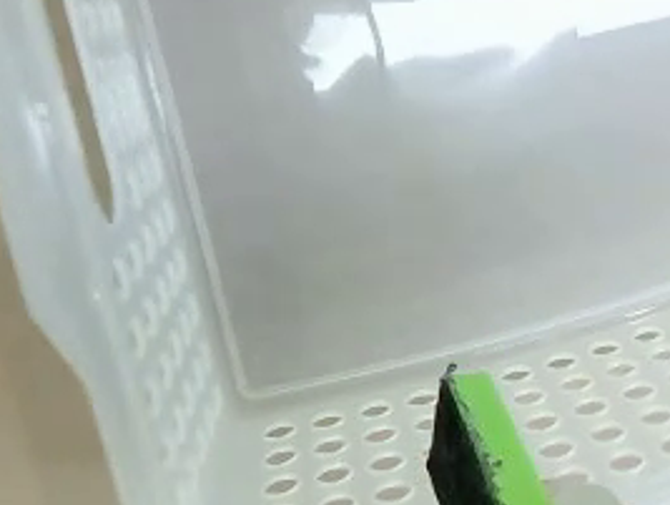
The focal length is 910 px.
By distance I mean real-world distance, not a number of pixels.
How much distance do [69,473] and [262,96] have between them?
4.51 inches

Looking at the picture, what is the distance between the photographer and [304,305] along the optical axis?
22.9cm

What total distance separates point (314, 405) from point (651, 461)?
0.293 ft

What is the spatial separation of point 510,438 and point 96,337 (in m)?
0.074

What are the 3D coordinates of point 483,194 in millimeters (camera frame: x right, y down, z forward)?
(37, -14, 225)

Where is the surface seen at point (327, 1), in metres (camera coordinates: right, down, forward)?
(-0.001, -0.059, 0.210)

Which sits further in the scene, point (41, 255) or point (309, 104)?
point (309, 104)

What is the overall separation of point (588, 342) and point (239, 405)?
0.300 feet

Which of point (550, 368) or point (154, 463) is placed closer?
point (154, 463)

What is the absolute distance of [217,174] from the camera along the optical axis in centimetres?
21.9

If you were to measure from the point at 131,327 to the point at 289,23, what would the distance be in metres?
0.086

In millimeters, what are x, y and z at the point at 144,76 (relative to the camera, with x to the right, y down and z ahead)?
(-45, -42, 209)

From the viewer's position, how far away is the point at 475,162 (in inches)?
8.78

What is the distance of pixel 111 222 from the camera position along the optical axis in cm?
16.6

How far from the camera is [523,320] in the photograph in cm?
23.5

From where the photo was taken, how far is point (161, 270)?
195mm

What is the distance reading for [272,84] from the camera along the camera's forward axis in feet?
0.702

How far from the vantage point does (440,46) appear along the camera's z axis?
0.215 meters

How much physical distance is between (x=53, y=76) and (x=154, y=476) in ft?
0.247

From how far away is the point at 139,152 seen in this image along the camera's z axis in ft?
0.649

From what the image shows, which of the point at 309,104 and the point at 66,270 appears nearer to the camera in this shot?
the point at 66,270
